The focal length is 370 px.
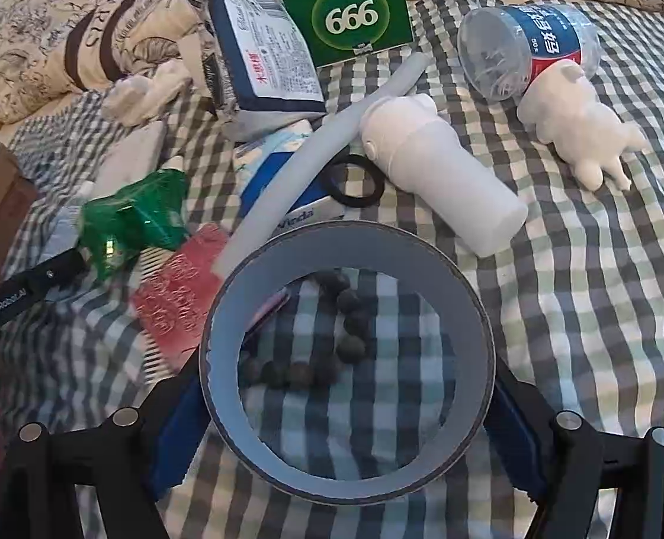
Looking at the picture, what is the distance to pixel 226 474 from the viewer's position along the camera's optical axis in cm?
13.5

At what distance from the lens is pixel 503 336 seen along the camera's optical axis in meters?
0.134

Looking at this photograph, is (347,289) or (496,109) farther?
(496,109)

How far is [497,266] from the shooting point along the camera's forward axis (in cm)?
15.1

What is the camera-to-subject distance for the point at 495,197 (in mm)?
143

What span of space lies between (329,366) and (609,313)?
12.2cm

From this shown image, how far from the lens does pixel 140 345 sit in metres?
0.171

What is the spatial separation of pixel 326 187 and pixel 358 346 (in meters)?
0.078

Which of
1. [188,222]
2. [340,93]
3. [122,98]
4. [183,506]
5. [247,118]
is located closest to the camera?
[183,506]

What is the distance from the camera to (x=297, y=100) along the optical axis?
201 mm

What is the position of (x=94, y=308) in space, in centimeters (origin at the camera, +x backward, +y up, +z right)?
(-18.8, -2.6, -14.4)

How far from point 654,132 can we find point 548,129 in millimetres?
95

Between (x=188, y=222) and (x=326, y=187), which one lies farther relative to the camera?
(x=188, y=222)

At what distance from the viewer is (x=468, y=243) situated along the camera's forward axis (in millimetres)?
155

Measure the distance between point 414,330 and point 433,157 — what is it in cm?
7.9

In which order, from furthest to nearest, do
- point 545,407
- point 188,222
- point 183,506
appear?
point 188,222, point 183,506, point 545,407

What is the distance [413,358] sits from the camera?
144 mm

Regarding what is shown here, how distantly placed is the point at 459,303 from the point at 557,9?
0.688 ft

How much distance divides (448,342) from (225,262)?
10.1 centimetres

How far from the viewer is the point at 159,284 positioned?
17.6cm

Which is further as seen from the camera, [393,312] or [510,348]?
[393,312]

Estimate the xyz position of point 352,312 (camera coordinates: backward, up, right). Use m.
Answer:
(-0.161, -0.019, 0.009)

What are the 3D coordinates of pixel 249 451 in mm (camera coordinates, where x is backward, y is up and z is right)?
(-84, -47, -21)
